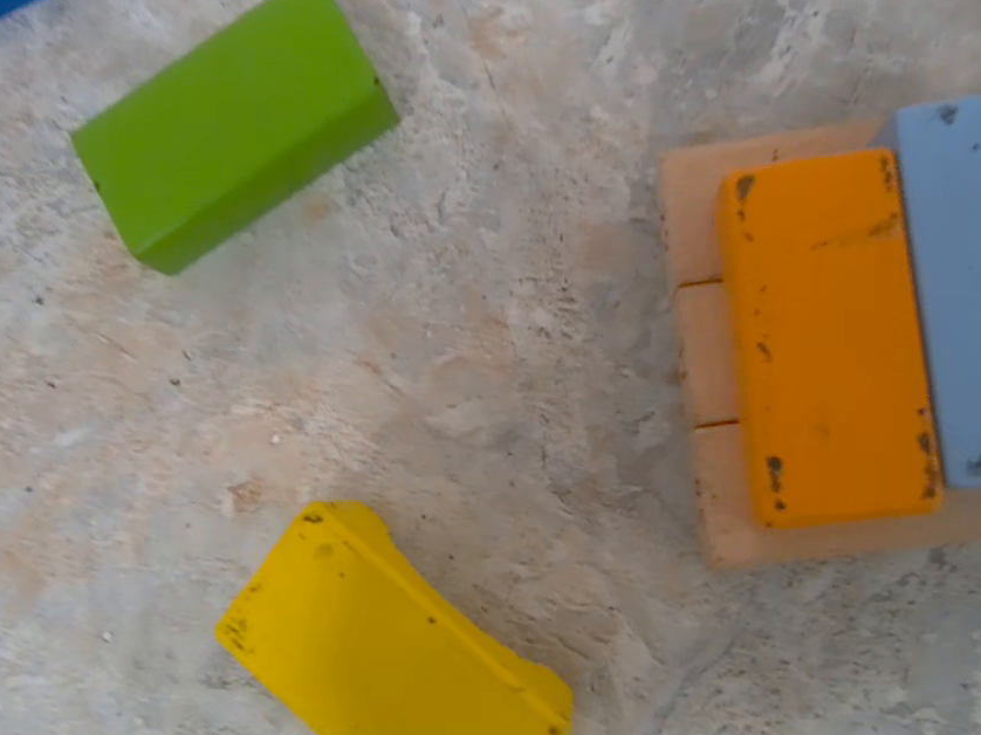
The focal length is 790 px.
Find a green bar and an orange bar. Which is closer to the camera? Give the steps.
Green bar: at (271, 100), depth ≈ 15.9 cm
Orange bar: at (841, 441), depth ≈ 13.1 cm
Compare the depths: 13.1 < 15.9
Answer: orange bar
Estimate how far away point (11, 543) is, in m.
0.17
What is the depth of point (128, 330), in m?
0.17
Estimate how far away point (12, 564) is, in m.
0.17
